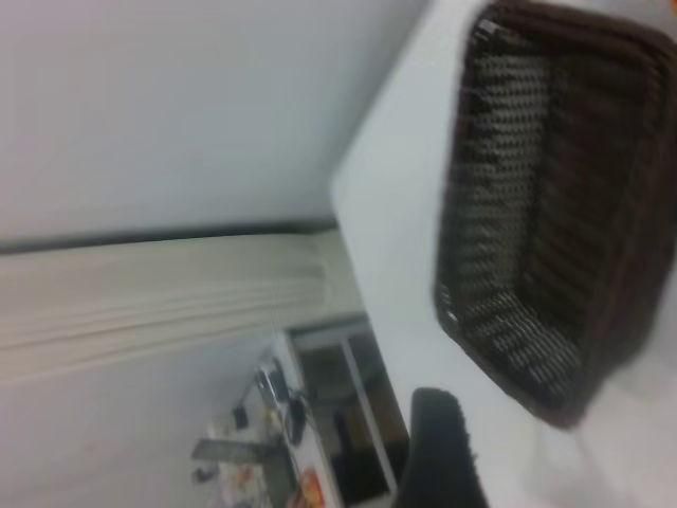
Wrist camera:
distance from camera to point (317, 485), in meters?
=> 1.183 meters
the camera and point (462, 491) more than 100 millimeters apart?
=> No
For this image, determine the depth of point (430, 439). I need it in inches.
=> 4.0 inches
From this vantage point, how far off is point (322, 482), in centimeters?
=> 116.0 centimeters
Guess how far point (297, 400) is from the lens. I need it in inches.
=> 47.3 inches
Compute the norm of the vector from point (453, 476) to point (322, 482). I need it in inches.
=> 44.6 inches
